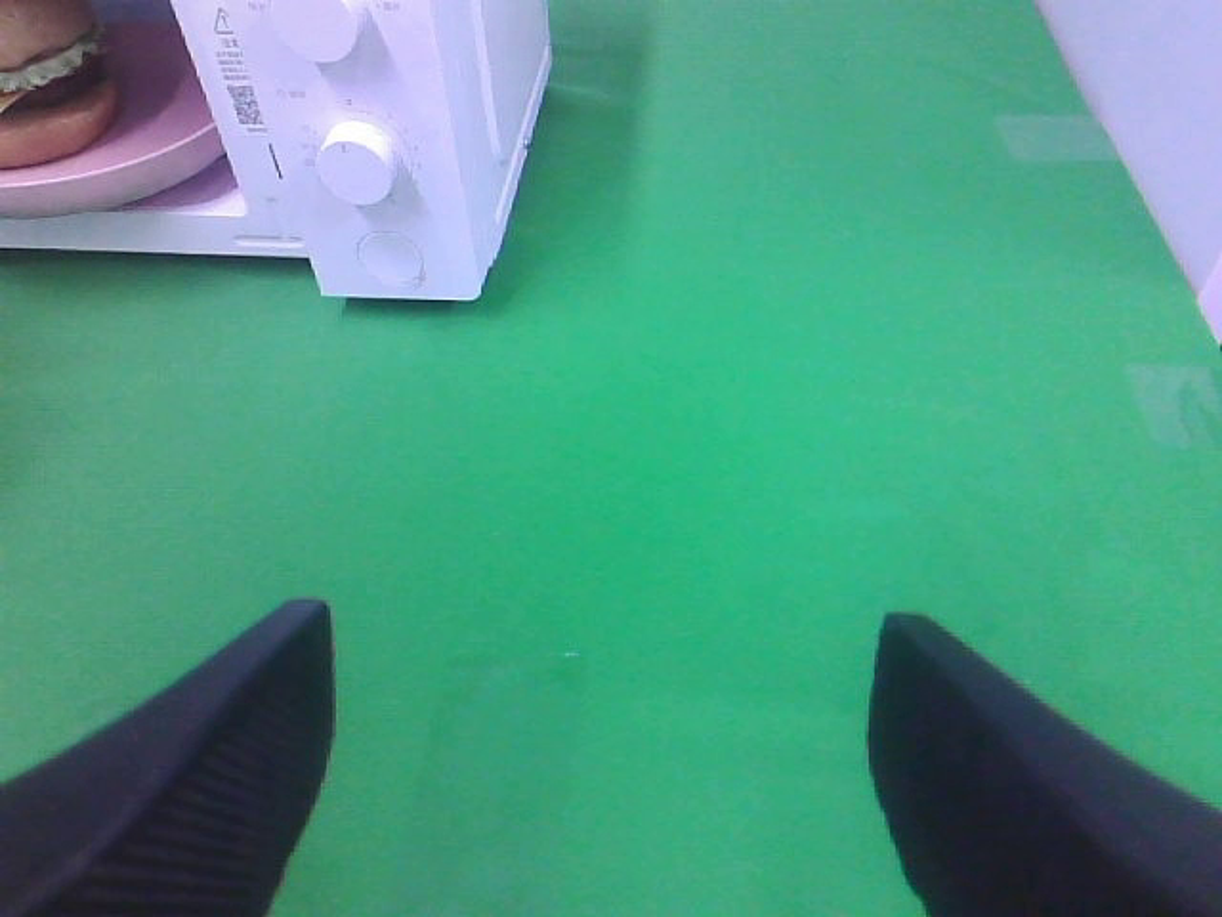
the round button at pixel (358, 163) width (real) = 3.5 centimetres
